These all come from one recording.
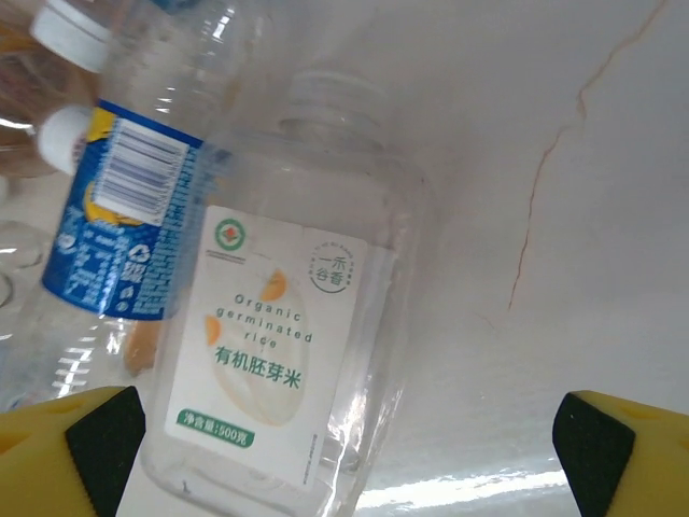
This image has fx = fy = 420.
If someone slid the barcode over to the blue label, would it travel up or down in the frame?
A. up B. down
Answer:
B
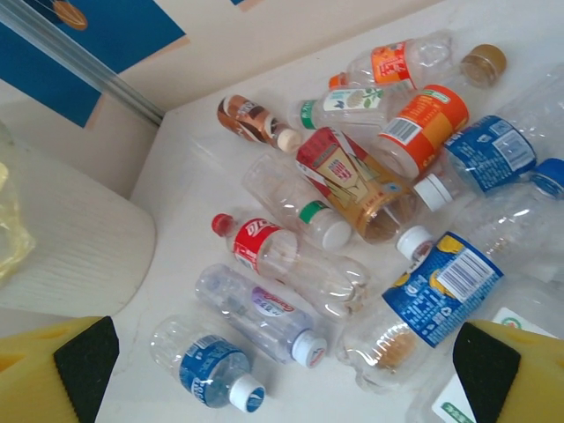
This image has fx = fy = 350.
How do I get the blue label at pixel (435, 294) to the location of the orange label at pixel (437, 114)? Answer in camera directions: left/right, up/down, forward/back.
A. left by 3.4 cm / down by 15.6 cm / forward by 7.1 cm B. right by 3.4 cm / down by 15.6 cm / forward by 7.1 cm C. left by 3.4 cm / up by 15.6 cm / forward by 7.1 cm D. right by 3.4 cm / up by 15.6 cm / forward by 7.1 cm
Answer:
D
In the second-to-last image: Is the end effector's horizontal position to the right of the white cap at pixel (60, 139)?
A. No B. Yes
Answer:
B
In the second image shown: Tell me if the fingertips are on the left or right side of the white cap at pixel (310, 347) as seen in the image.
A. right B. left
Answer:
B
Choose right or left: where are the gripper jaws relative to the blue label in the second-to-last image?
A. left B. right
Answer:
B
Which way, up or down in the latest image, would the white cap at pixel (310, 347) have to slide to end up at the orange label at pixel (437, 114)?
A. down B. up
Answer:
B
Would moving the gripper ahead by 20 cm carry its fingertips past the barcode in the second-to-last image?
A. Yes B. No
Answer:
A
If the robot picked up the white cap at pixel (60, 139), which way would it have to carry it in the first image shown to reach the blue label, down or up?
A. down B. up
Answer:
A
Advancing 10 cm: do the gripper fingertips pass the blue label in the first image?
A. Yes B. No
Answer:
A
